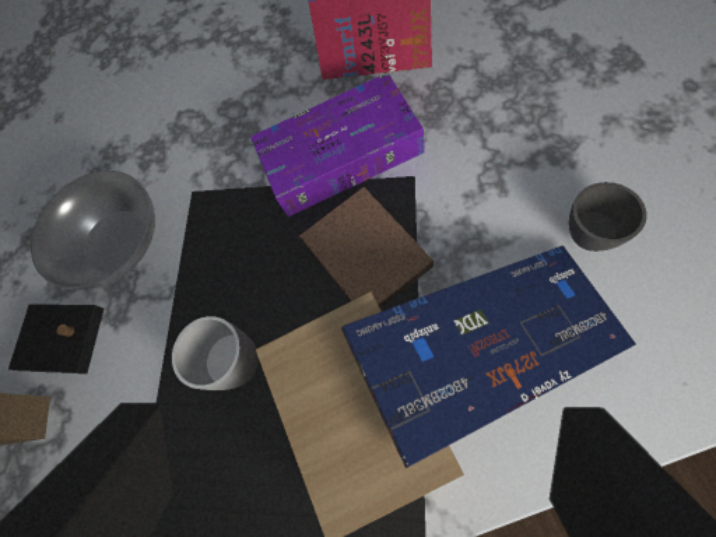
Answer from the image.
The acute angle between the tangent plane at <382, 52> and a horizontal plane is 61°.
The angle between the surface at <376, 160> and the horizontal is 89°.
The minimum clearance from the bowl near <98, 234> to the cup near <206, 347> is 9.2 cm.
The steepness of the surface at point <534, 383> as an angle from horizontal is 23°.
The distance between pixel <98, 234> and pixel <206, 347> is 17.7 cm.
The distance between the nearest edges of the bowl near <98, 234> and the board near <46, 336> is 1.6 cm.
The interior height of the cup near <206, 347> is 4.4 cm.
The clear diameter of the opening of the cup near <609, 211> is 4.5 cm.
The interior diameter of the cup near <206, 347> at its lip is 4.9 cm.
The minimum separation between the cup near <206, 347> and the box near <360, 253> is 8.4 cm.
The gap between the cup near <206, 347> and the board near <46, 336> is 11.0 cm.
